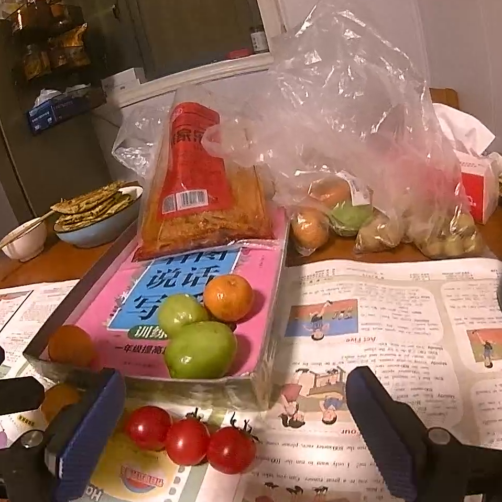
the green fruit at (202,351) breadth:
49 mm
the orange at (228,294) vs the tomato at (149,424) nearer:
The tomato
